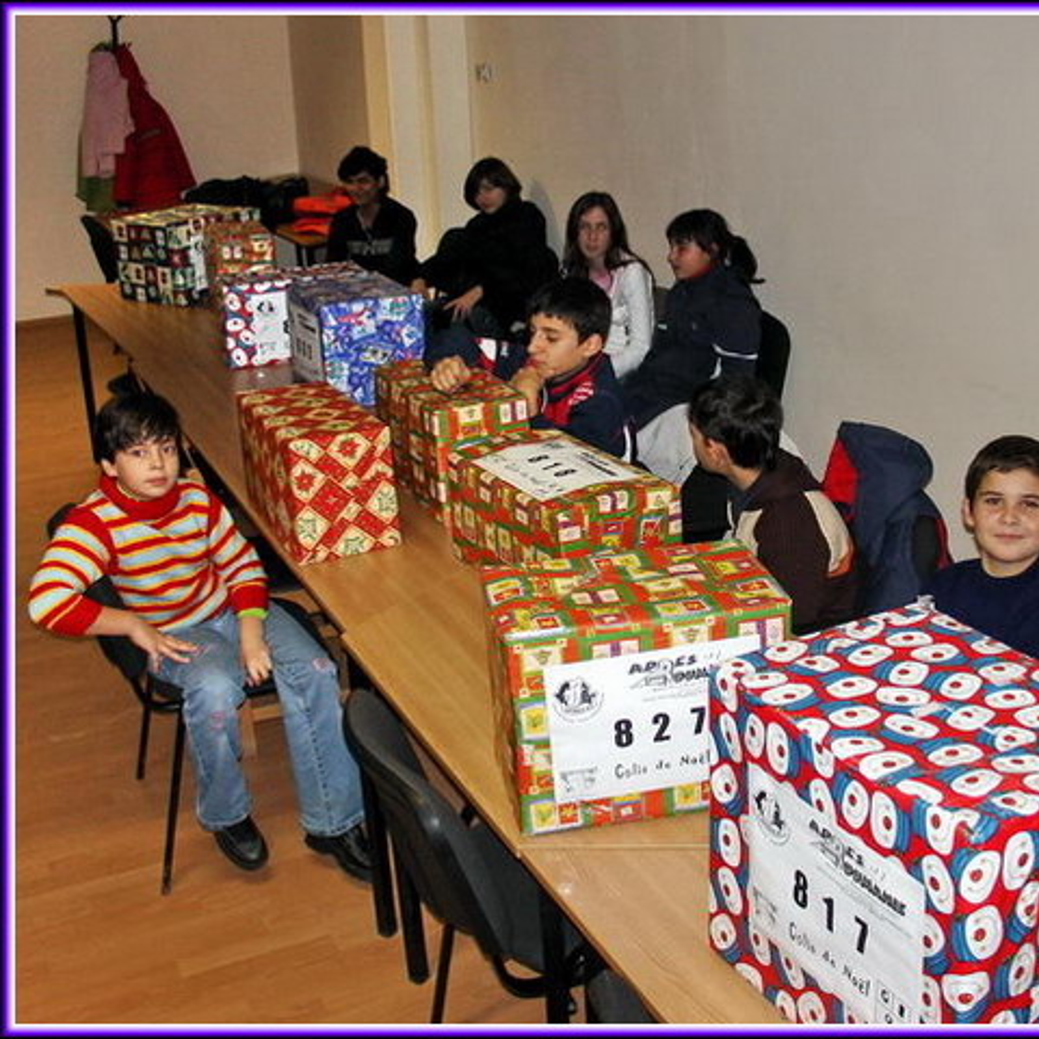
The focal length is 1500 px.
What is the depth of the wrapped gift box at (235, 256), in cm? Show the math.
Edges: (203, 252), (276, 252)
Physical span: about 24.3 cm
Span in the image = 276 - 203 = 73 px
Distance = focal length * physical span / span in the image = 1500 * 24.3 / 73 = 499.3 cm
